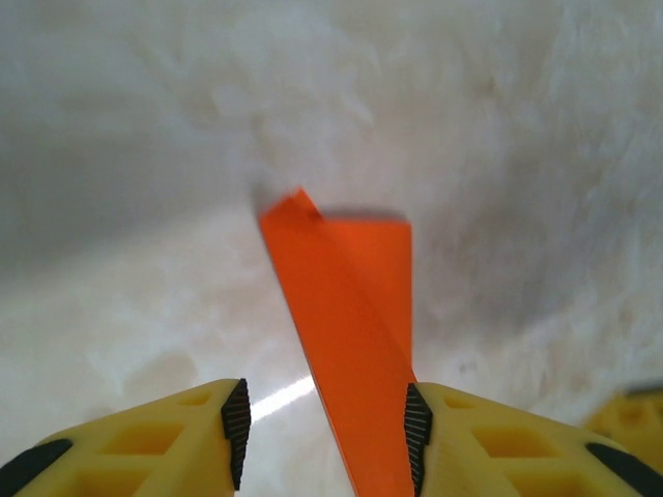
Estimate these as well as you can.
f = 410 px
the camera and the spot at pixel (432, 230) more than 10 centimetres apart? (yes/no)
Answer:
Yes.
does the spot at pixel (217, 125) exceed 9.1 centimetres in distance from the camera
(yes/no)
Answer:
Yes.
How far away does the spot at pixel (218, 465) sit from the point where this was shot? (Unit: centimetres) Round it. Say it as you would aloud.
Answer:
Seven centimetres.
